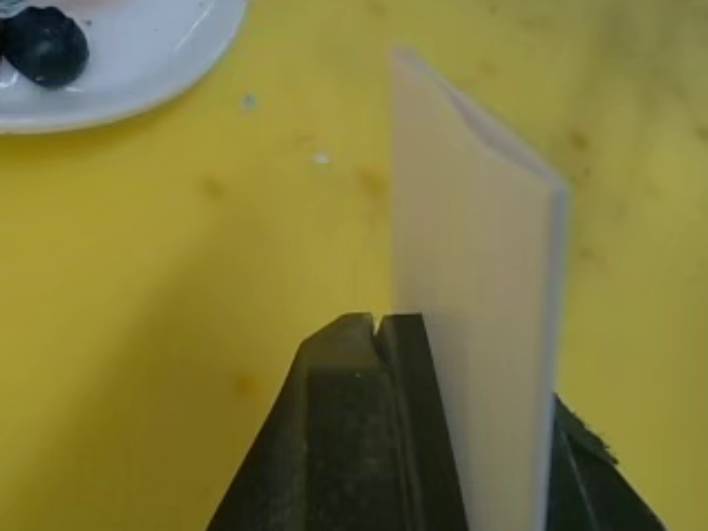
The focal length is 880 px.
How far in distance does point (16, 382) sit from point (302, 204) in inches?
2.67

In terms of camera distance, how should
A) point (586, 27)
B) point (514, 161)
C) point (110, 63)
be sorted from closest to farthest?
point (514, 161) < point (110, 63) < point (586, 27)

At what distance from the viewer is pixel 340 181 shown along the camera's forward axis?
0.593 feet

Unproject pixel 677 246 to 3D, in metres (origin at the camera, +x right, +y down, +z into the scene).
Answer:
(0.082, -0.005, 0.225)

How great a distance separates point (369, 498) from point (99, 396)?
77 millimetres

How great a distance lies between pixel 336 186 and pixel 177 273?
43mm

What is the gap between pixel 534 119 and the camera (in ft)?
0.74

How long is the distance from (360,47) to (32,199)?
3.70 inches

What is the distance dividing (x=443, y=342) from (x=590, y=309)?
13.4cm

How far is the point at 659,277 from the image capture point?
0.702 ft

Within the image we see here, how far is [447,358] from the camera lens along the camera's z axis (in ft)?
0.22

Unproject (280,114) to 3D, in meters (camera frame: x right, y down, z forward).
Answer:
(-0.015, -0.032, 0.185)

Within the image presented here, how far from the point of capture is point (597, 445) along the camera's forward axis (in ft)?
0.24

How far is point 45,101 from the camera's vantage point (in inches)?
5.46

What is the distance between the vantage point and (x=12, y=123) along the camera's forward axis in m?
0.13

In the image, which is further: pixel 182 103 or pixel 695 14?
pixel 695 14

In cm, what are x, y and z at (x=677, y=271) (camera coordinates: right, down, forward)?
(8.0, 0.1, 21.9)

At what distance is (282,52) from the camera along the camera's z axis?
0.20 m

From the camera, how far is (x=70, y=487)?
0.389 feet

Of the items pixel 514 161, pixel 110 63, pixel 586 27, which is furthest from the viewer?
pixel 586 27

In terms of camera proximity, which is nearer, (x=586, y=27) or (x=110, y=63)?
(x=110, y=63)
